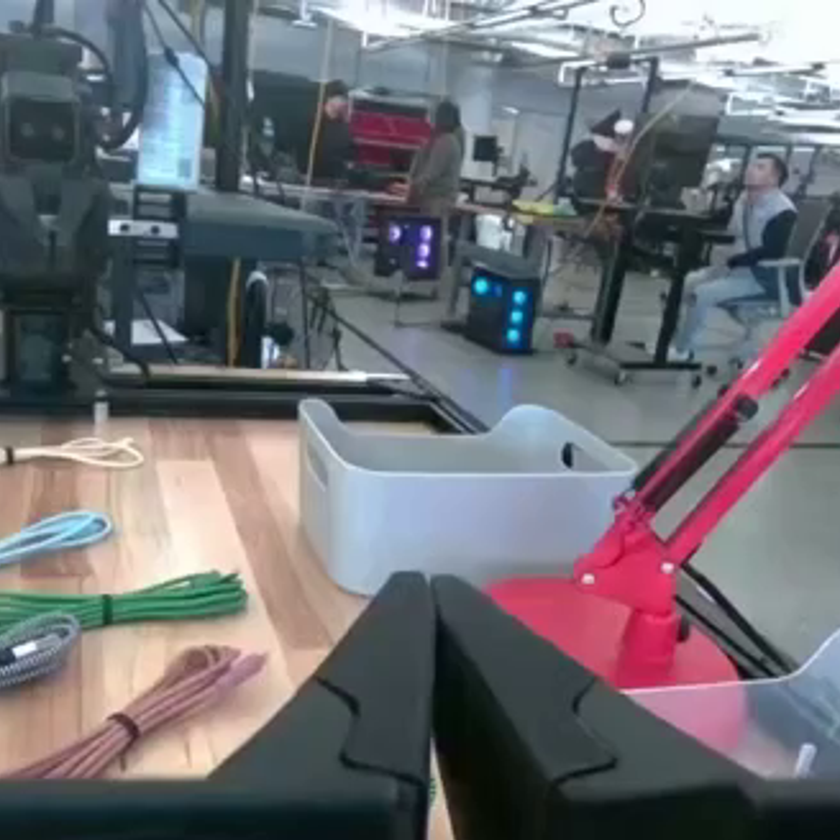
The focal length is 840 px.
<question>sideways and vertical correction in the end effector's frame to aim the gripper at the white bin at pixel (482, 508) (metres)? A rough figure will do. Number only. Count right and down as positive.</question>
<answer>0.06, 0.13</answer>
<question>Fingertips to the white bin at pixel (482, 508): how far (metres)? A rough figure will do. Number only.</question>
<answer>0.37</answer>
